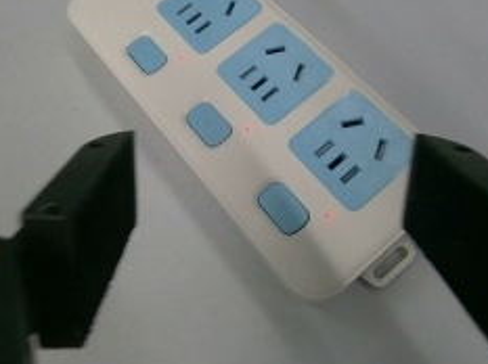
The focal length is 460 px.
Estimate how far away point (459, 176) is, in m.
0.080
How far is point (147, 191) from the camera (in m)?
0.196
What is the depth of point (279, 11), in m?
0.188
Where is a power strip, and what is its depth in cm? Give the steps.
Location: (292, 141)
Edge pixels: (195, 168), (332, 57)
Span in the image = sqrt((332 - 195)^2 + (168 - 57)^2) = 176 px
True span: about 6.8 cm
Distance = focal length * true span / span in the image = 460 * 6.8 / 176 = 17.8 cm
